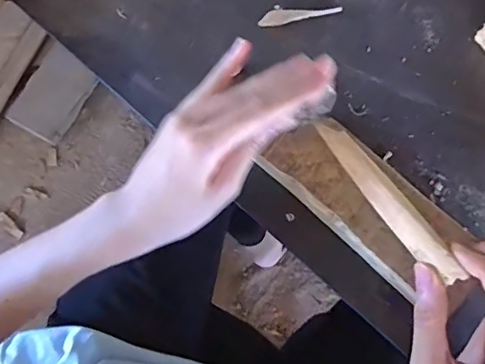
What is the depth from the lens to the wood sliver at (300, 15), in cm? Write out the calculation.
Edge pixels: (260, 19), (343, 8)
Physical size across the line of sight ≈ 6.6 cm
Size in pixels = sqrt((343 - 260)^2 + (19 - 8)^2) = 84 px
Focal length ≈ 500 px
Depth = focal length * physical size / size in pixels = 500 * 6.6 / 84 = 39.3 cm
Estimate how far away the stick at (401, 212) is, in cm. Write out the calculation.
Edge pixels: (322, 122), (455, 282)
Physical size across the line of sight ≈ 13.2 cm
Size in pixels = sqrt((455 - 322)^2 + (282 - 122)^2) = 208 px
Depth = focal length * physical size / size in pixels = 500 * 13.2 / 208 = 31.7 cm
